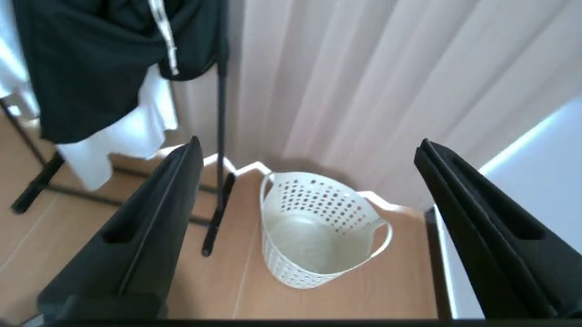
the surface at 215,269 distance from viewpoint: 1.124 m
the surface at 208,194 or the surface at 285,295 nearer camera: the surface at 285,295
range to the surface at 43,278: 0.996 m
the surface at 195,305 camera depth: 1.038 m
the surface at 58,226 distance to camera: 1.100 m
